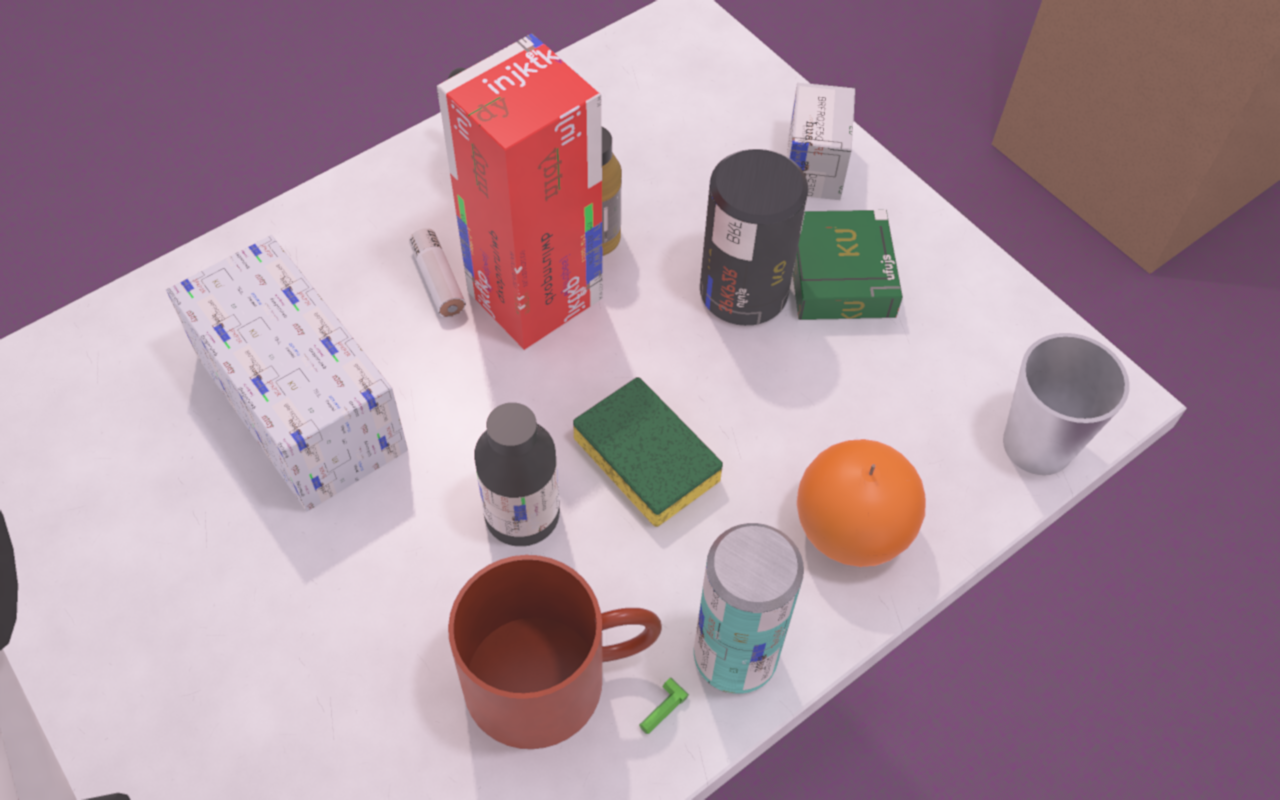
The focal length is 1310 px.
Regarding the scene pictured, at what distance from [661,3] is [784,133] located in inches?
7.11

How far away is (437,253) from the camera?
3.155ft

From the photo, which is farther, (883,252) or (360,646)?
(883,252)

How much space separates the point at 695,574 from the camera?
33.47 inches

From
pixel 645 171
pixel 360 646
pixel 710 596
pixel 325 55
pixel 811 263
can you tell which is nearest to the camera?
pixel 710 596

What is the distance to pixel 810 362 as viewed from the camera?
94.1 cm

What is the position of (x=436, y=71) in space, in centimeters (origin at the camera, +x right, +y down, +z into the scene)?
(-36.8, -59.4, 237.4)

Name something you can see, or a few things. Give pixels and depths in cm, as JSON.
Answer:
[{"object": "box", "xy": [290, 371], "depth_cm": 83.2}, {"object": "hex key", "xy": [664, 706], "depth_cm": 79.5}]

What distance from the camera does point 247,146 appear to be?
2.27 m

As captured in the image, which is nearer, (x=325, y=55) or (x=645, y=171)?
(x=645, y=171)

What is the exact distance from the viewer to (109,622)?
2.704 ft

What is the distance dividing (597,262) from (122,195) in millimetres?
1547

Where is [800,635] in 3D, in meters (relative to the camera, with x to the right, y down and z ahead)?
(0.101, 0.149, 0.829)

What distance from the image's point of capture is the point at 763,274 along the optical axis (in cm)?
90.2

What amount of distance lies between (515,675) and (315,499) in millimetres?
181

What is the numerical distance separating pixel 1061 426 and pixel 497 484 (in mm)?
355

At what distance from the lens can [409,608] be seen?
2.735 feet

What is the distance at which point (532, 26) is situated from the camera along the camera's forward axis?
244.2 centimetres
